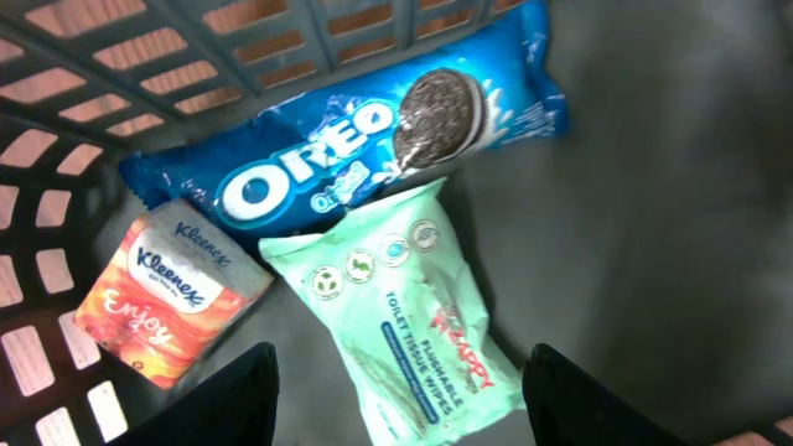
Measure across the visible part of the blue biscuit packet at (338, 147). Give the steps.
True size ≈ 16.9 cm
Endpoints: (194, 204), (542, 68)
Size in the image = √((542 - 194)² + (204 - 68)²) = 374 px
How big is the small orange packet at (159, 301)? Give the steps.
True size ≈ 7.2 cm
Endpoints: (115, 354), (220, 231)
Size in the image = √((220 - 115)² + (354 - 231)²) = 162 px
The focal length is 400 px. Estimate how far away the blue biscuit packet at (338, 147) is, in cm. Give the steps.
Depth = focal length · true size / size in the image = 400 · 16.9 / 374 = 18.1 cm
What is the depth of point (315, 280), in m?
0.169
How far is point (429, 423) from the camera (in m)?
0.173
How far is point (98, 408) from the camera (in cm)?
17.5
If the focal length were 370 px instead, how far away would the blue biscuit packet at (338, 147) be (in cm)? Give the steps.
Depth = focal length · true size / size in the image = 370 · 16.9 / 374 = 16.7 cm
